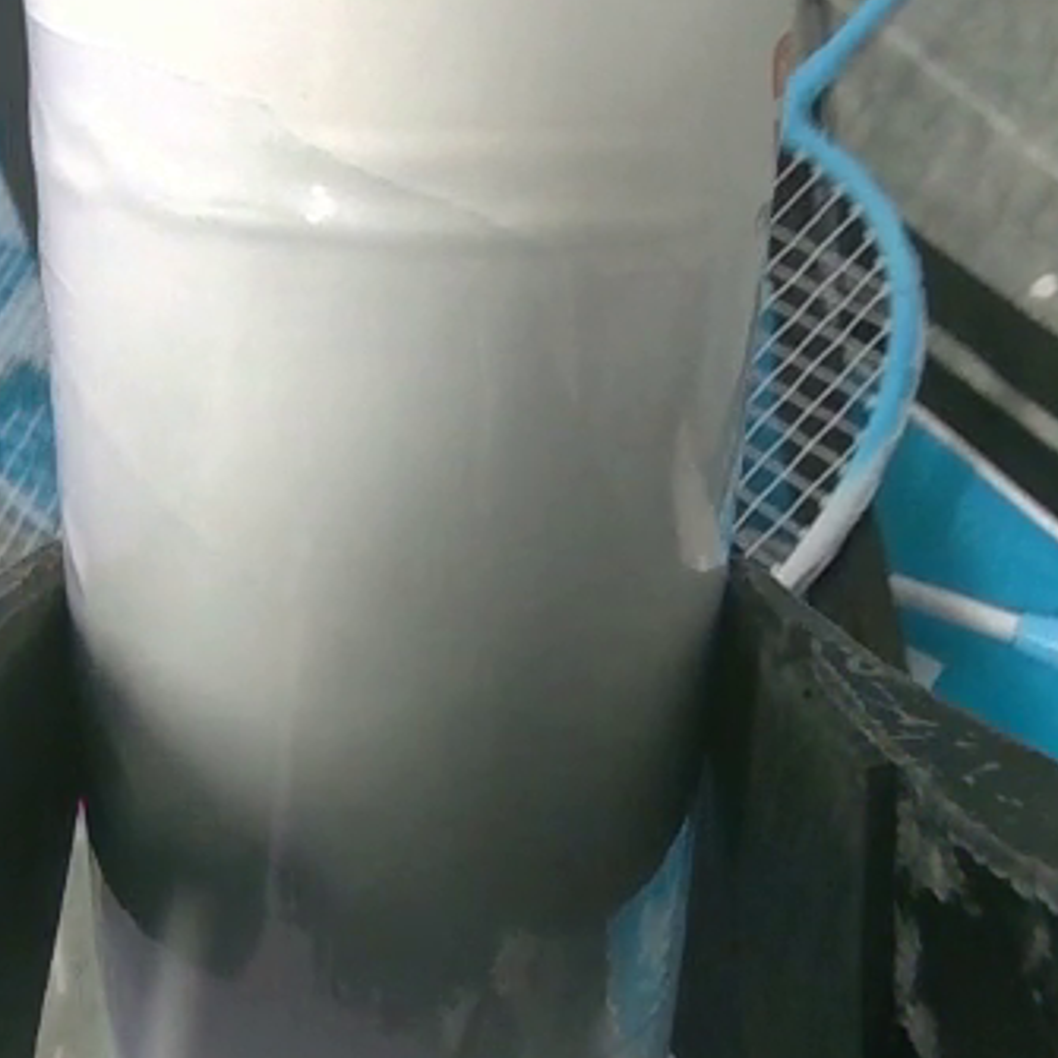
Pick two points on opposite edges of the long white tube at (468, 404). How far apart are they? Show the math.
Real size ≈ 5.4 cm
Opposite edges: (58, 404), (734, 404)
Size in pixels = 734 − 58 = 676 px
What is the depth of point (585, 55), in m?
0.089
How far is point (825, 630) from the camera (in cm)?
11.6
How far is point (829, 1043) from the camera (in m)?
0.096
